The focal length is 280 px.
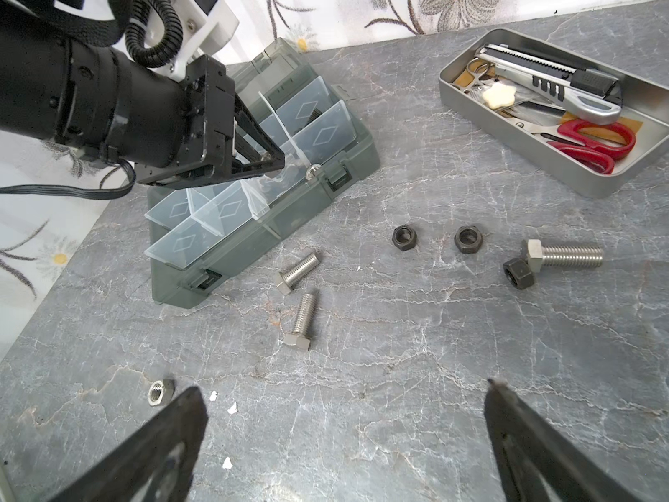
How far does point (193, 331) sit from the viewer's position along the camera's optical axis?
0.351m

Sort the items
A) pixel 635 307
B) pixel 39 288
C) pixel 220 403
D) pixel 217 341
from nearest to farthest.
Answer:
pixel 635 307
pixel 220 403
pixel 217 341
pixel 39 288

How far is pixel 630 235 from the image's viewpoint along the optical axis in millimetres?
204

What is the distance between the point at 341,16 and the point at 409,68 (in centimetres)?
17.9

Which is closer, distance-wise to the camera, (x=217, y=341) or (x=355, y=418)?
(x=355, y=418)

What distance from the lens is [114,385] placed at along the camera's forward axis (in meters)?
0.371

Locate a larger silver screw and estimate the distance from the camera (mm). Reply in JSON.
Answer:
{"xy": [561, 257], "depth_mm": 205}

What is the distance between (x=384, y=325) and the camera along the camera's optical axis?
0.840 feet

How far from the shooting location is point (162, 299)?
32.4cm

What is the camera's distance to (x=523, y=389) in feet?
0.651

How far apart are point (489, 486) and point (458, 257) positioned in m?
0.153

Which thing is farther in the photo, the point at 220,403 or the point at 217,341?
the point at 217,341

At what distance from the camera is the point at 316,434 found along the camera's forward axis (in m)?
0.246

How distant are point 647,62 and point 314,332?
393mm

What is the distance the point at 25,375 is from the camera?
459mm

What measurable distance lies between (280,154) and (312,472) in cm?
25.8

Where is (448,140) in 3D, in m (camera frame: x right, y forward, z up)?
(0.126, 0.303, 0.113)

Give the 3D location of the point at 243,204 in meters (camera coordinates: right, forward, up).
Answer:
(-0.113, 0.358, 0.056)
